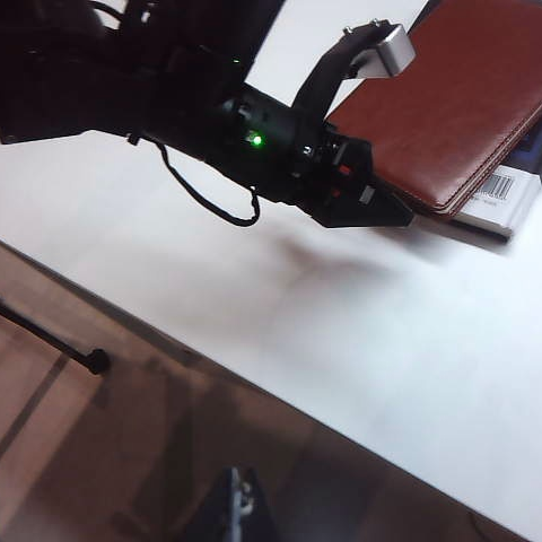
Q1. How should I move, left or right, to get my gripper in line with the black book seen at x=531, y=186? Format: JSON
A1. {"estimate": "right"}

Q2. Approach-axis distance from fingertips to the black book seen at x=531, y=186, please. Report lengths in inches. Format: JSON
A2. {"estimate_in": 12.6}

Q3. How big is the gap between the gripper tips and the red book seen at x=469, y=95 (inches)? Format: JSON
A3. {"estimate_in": 16.4}

